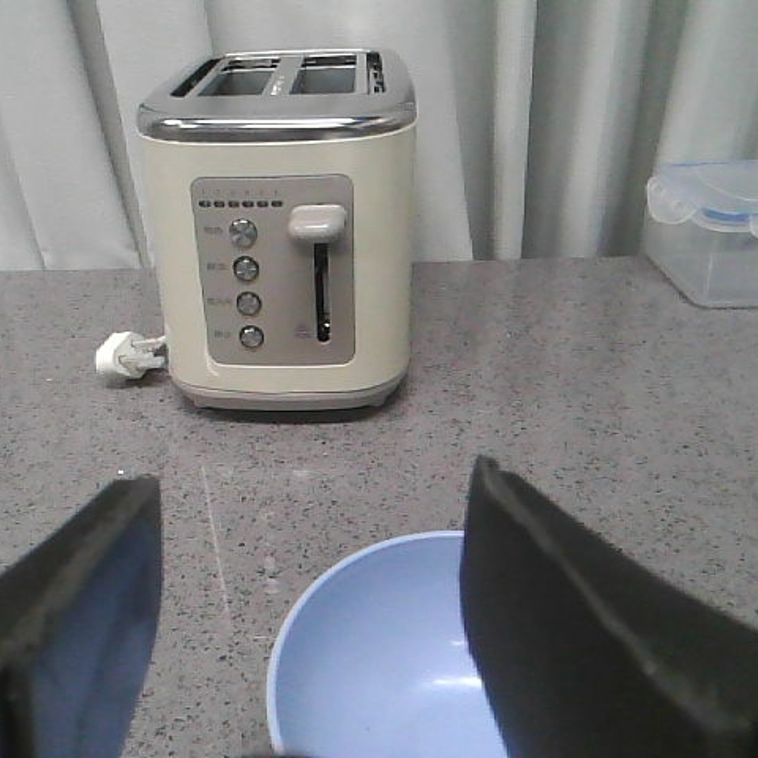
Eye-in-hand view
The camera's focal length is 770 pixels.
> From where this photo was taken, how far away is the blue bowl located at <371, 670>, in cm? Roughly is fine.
29 centimetres
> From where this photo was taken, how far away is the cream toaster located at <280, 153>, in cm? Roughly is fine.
38 centimetres
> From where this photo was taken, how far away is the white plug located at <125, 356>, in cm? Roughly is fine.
50 centimetres
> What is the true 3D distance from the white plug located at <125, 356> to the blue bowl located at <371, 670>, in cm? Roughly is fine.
28 centimetres
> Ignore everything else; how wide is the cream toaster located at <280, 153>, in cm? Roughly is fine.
14 centimetres
